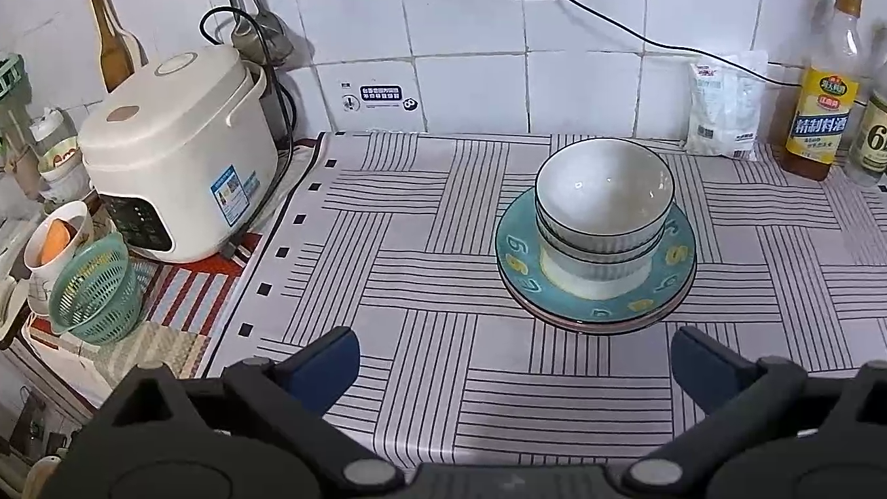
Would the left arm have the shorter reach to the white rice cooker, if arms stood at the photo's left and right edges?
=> Yes
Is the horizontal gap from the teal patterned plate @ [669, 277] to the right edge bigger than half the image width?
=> No
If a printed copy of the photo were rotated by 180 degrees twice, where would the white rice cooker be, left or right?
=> Left
